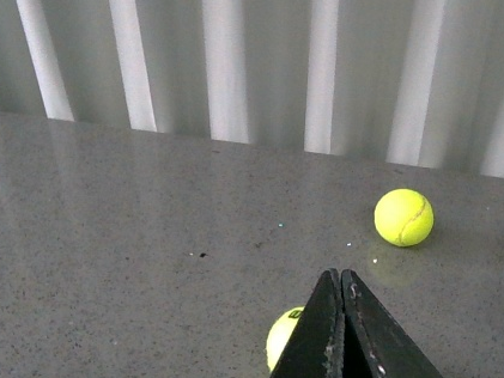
Input: Can I get the width of the tennis ball at (404, 218)? A rough figure will do.
Output: 65 mm
Input: What's the camera's distance to the tennis ball at (404, 218)? A rough figure will do.
Output: 525 mm
